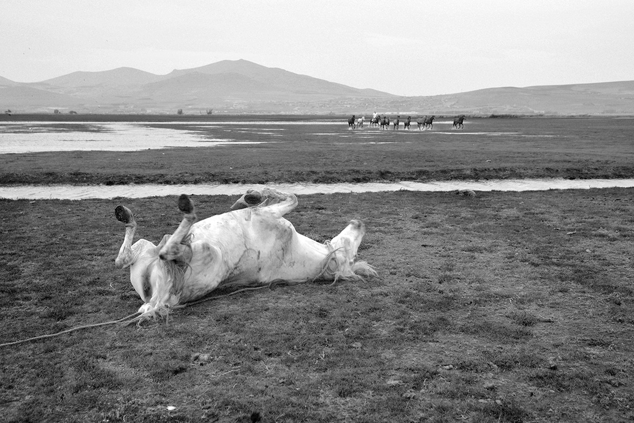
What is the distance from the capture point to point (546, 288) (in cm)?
703

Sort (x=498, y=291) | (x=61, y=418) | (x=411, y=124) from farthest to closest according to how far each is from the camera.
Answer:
(x=411, y=124), (x=498, y=291), (x=61, y=418)

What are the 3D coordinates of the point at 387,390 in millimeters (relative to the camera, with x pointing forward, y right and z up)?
(4500, 576, -1461)

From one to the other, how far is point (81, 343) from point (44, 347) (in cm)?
33

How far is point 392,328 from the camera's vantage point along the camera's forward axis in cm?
578

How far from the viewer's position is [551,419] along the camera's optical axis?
4.10 meters

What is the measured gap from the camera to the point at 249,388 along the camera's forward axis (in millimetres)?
4520

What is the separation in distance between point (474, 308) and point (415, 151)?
22117mm

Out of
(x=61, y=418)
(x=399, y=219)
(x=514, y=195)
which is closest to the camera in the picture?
(x=61, y=418)

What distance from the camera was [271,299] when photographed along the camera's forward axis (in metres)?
6.55

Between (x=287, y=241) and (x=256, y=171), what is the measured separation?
12403 millimetres

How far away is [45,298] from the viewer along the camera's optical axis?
658 cm

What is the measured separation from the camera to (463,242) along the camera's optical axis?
945cm

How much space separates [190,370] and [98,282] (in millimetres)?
2982

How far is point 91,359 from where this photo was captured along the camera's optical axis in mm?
5023

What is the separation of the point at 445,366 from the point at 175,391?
2339 millimetres

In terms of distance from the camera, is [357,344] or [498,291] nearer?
[357,344]

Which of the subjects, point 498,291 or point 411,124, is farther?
point 411,124

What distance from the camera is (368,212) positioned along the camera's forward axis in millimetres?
12219

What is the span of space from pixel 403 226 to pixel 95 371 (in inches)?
281

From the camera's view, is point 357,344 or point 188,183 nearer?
point 357,344

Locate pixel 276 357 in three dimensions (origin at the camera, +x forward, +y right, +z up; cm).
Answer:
(511, -37, -135)

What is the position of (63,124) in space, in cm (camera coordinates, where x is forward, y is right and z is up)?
(7112, -3276, 1127)
